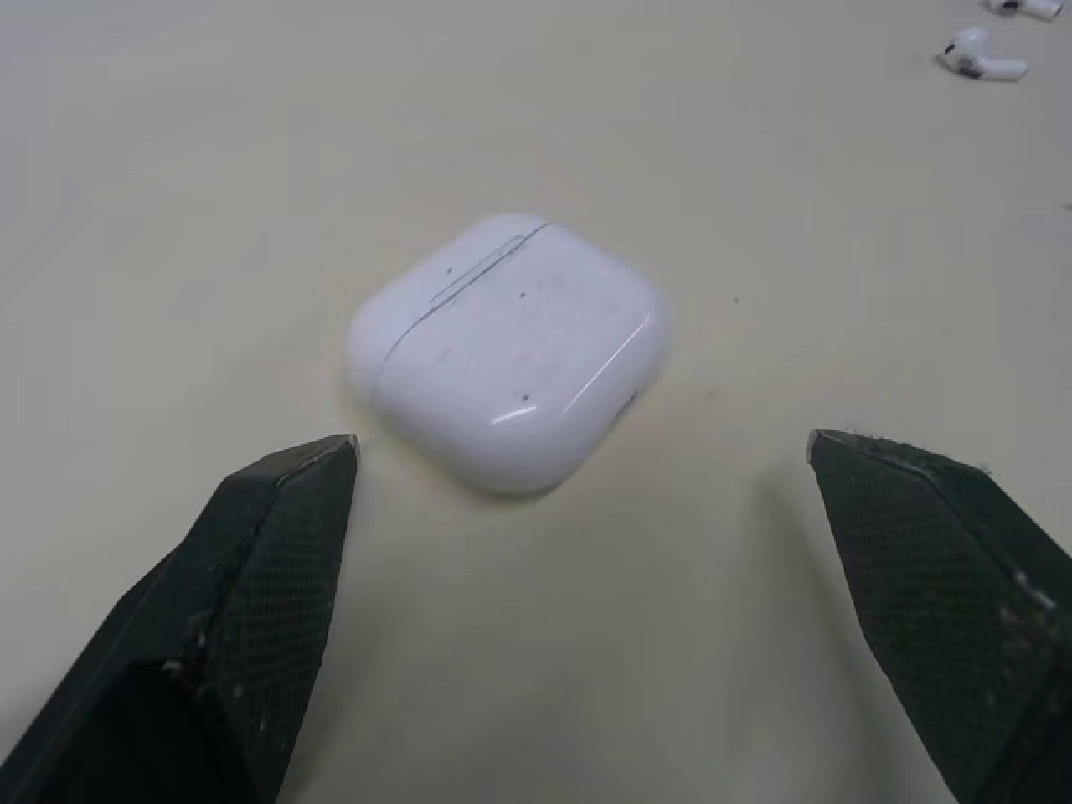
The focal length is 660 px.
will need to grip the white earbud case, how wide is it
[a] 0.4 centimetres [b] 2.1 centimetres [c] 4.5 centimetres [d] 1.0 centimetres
c
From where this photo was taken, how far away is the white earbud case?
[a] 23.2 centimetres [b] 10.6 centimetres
b
